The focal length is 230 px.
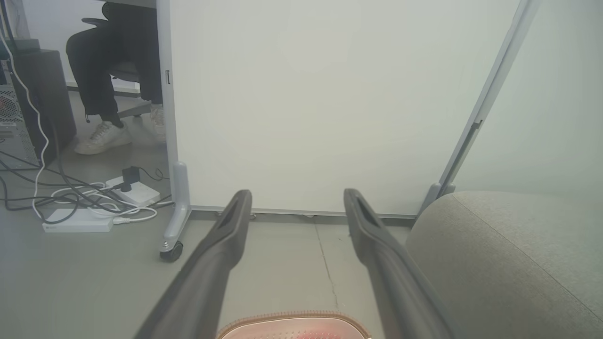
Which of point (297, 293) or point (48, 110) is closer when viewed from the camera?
point (297, 293)

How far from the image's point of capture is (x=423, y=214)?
0.648m

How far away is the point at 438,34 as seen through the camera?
63.3cm

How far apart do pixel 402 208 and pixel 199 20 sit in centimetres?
92.1

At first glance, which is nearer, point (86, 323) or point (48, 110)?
point (86, 323)

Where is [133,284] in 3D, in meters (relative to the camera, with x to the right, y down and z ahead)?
(-0.419, 0.306, 0.566)

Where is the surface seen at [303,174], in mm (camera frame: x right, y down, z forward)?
(10, 39, 778)

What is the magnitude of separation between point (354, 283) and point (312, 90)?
0.574m

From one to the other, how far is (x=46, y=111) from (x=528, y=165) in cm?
205.6

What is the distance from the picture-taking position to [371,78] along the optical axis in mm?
661

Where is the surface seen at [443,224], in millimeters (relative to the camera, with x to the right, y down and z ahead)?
(354, 154, 567)

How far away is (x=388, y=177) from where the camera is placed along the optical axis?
2.777 ft

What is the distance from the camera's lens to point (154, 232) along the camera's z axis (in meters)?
0.730

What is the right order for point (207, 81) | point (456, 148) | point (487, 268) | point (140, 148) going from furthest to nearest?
point (140, 148) → point (456, 148) → point (207, 81) → point (487, 268)

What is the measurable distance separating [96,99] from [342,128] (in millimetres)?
1133

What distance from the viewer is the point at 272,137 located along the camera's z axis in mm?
698

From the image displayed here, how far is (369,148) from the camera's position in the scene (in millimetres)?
772

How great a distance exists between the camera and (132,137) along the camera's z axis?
1336mm

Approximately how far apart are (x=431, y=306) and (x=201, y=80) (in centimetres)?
65.6

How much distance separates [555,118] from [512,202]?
0.623 meters

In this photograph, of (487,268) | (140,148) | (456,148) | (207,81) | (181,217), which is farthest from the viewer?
(140,148)

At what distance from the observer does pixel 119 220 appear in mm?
734

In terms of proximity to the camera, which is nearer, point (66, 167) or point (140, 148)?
point (66, 167)
